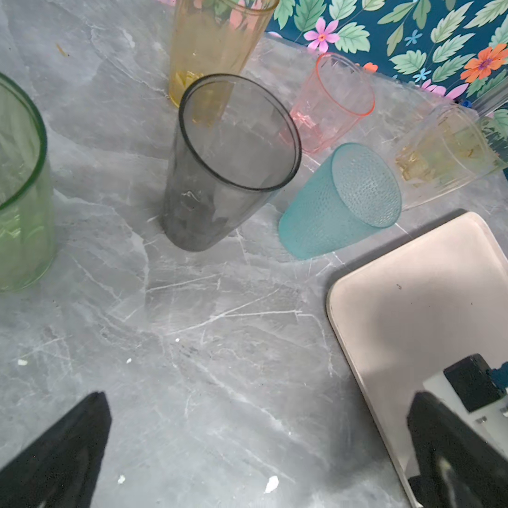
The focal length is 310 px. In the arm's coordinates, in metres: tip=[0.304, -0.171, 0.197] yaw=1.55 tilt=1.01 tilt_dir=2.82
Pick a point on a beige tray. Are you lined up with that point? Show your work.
Beige tray: at (436, 304)
Spot straight below the gripper: (157, 409)
Error right in the picture ≈ 0.350 m
Error up in the picture ≈ 0.113 m
Picture right, in the arm's axes = (cos(yaw), sin(yaw)) = (cos(1.55), sin(1.55)) = (0.021, 1.000)
Picture up, in the arm's axes = (-sin(yaw), cos(yaw)) = (-1.000, 0.021)
Move = error right × picture right + error up × picture up = 0.350 × (0.021, 1.000) + 0.113 × (-1.000, 0.021) = (-0.106, 0.352) m
New position = tip + move = (0.304, -0.171) + (-0.106, 0.352) = (0.198, 0.181) m
Distance to move = √((-0.106)² + 0.352²) = 0.368 m
Lined up (within 0.02 m)? 0.368 ≥ 0.02, so no
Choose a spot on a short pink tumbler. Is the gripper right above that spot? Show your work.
Short pink tumbler: at (334, 101)
Spot straight below the gripper: (157, 409)
Error right in the picture ≈ 0.129 m
Error up in the picture ≈ 0.274 m
Picture right, in the arm's axes = (cos(yaw), sin(yaw)) = (cos(1.55), sin(1.55)) = (0.021, 1.000)
Picture up, in the arm's axes = (-sin(yaw), cos(yaw)) = (-1.000, 0.021)
Move = error right × picture right + error up × picture up = 0.129 × (0.021, 1.000) + 0.274 × (-1.000, 0.021) = (-0.271, 0.135) m
New position = tip + move = (0.304, -0.171) + (-0.271, 0.135) = (0.033, -0.036) m
Distance to move = √((-0.271)² + 0.135²) = 0.303 m
Lined up (within 0.02 m)? 0.303 ≥ 0.02, so no
